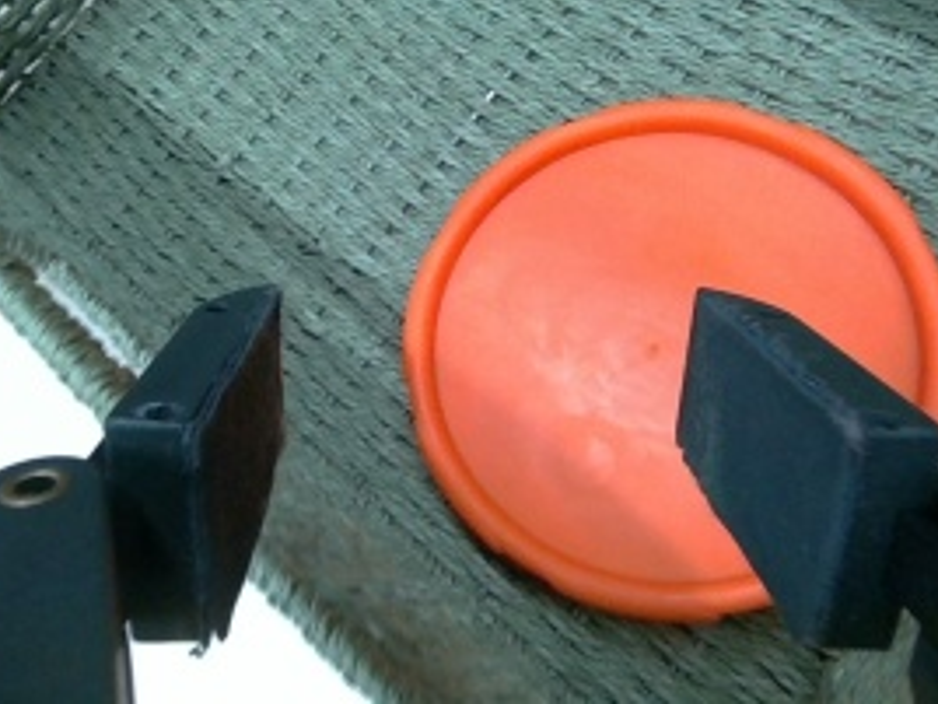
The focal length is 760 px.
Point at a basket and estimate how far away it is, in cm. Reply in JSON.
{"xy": [180, 75], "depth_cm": 32.0}
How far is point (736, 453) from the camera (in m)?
0.088
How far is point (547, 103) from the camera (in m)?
0.269
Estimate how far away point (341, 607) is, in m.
0.123
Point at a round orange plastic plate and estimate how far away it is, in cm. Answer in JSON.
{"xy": [673, 197], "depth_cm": 23.2}
